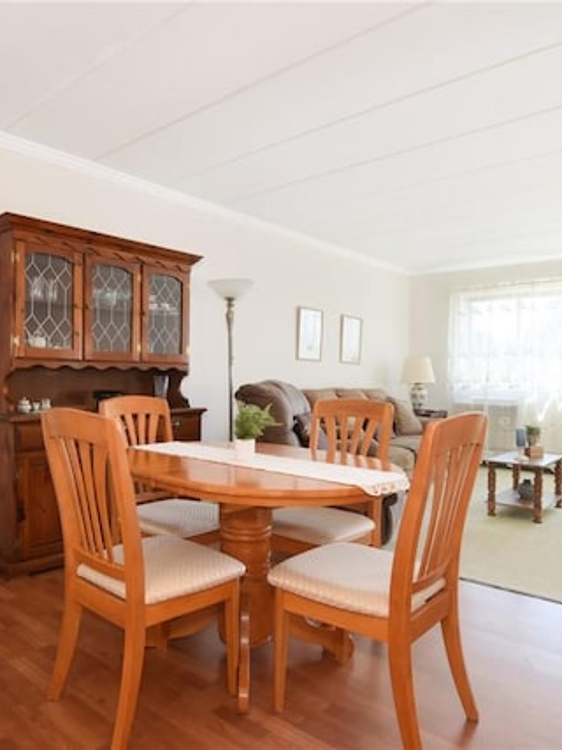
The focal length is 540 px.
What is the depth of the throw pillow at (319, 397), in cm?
519.7
